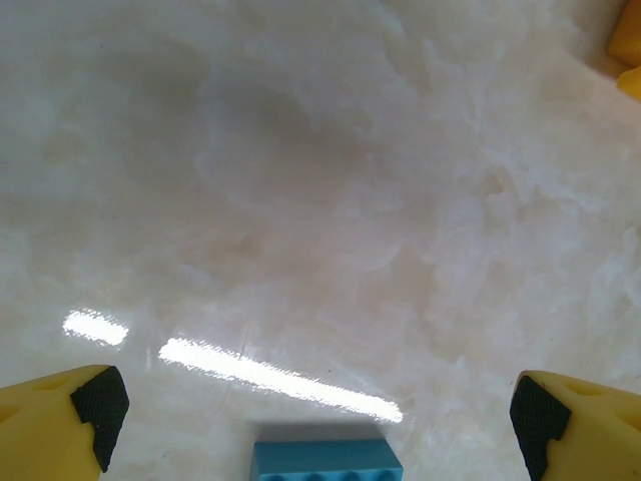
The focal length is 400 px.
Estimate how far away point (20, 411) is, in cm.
6.9
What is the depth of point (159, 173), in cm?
14.2
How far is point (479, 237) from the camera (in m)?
0.179
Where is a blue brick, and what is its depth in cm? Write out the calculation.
Location: (368, 460)
Edges: (252, 460), (398, 460)
Size in the image = 398 − 252 = 146 px
Actual size ≈ 6.4 cm
Distance from the camera = focal length × actual size ÷ size in the image = 400 × 6.4 ÷ 146 = 17.5 cm
